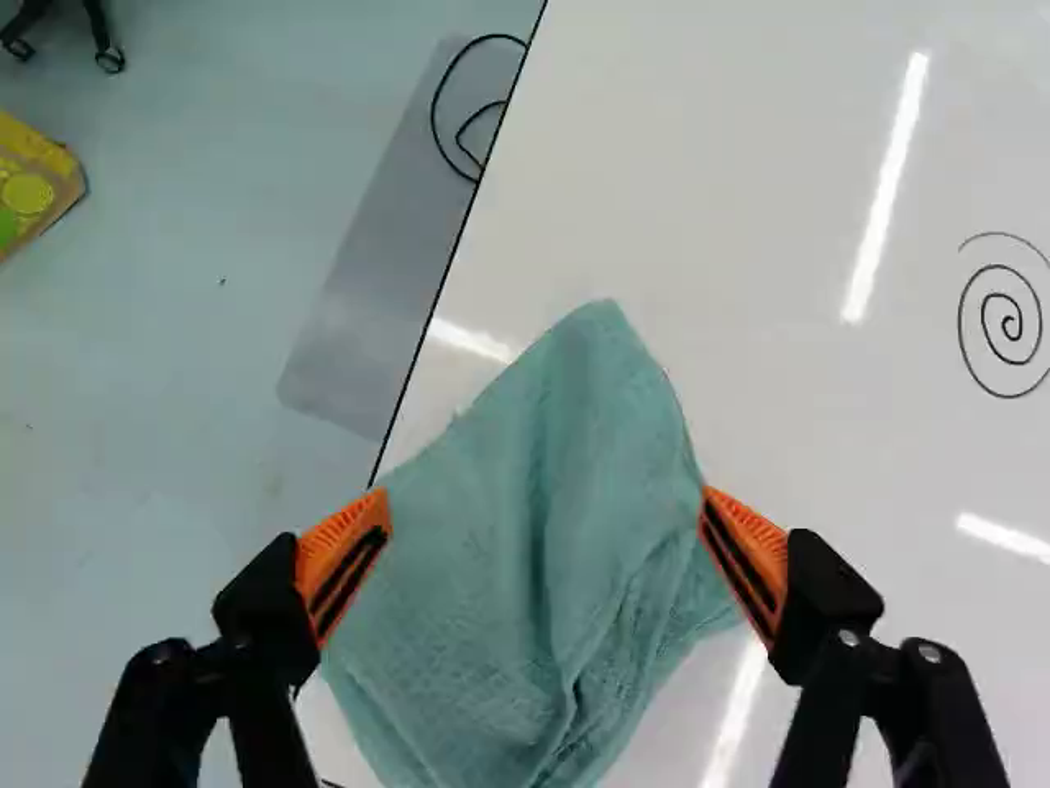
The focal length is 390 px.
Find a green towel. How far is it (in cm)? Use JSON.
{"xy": [545, 583], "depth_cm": 18.0}
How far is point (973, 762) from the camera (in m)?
0.075
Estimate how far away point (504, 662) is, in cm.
18.6
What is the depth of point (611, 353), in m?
0.187
